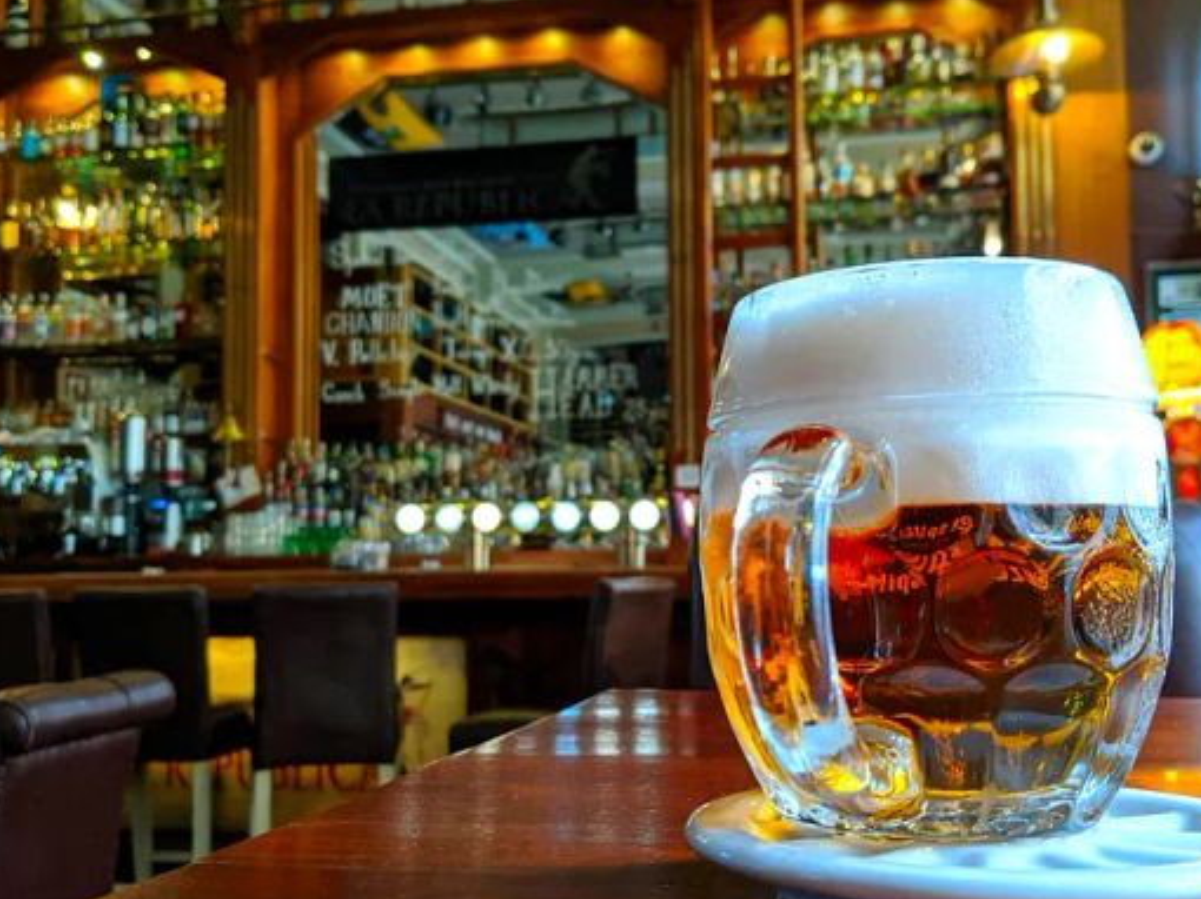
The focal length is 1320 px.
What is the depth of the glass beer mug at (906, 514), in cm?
47.7
